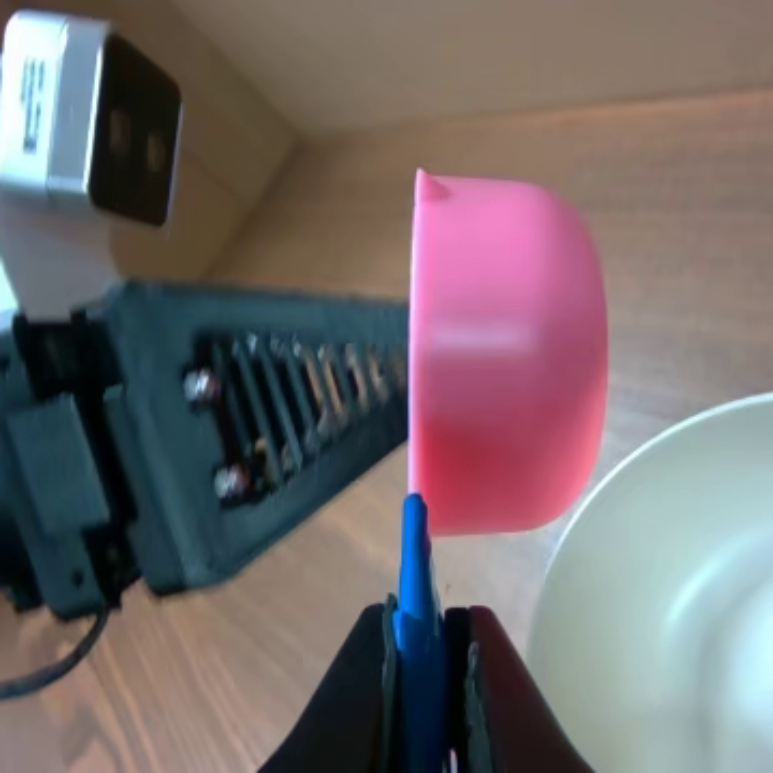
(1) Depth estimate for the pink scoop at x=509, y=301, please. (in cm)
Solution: 10.9
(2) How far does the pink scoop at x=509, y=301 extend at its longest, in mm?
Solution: 61
